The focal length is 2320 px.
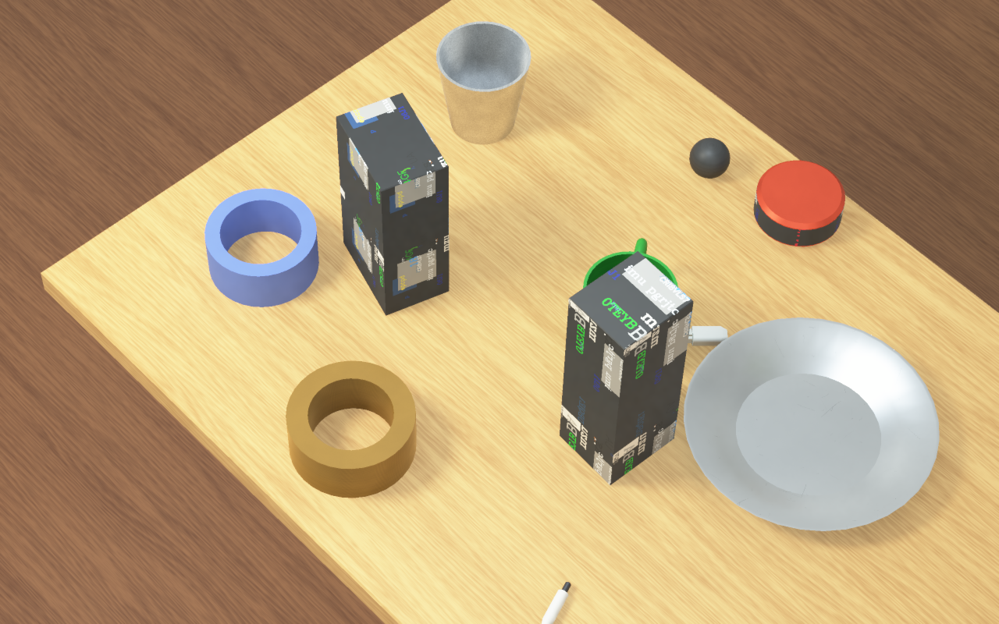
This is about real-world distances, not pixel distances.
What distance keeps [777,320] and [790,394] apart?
0.234ft

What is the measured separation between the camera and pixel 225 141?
310.8 cm

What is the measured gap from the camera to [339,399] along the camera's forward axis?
6.852 ft

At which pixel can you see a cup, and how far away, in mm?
(486, 69), 2300 mm

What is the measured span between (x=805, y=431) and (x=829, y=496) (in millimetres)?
71

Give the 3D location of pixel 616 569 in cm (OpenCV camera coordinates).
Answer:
(10.1, 22.3, 201.0)

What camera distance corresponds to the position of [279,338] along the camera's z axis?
2.149 meters

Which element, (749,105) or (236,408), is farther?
(749,105)

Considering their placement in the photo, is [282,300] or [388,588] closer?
[388,588]

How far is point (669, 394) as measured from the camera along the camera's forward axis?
201.5 cm

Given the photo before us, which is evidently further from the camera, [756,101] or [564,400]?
[756,101]

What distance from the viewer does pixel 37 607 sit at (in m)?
2.688

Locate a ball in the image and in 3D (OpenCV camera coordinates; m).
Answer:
(709,157), at (0.203, -0.149, 2.240)

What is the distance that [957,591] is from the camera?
200.3cm

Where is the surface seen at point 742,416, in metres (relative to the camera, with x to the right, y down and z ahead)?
(0.220, 0.094, 2.101)

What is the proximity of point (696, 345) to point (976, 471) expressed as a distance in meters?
0.278

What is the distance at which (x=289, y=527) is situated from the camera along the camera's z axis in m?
2.057

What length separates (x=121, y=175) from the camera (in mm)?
3070

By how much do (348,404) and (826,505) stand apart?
17.18 inches
